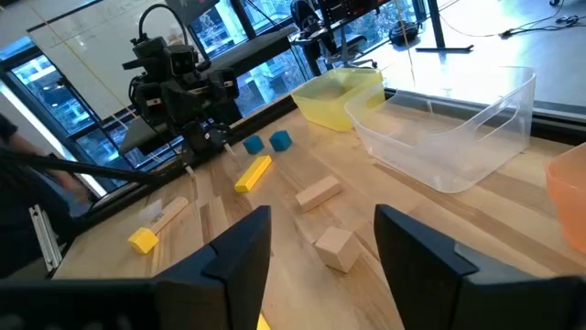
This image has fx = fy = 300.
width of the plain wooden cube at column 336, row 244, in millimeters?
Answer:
41
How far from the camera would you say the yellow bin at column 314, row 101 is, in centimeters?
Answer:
57.0
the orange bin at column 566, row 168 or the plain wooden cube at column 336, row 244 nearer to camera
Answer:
orange bin
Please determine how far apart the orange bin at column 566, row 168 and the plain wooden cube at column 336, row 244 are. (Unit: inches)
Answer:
7.5
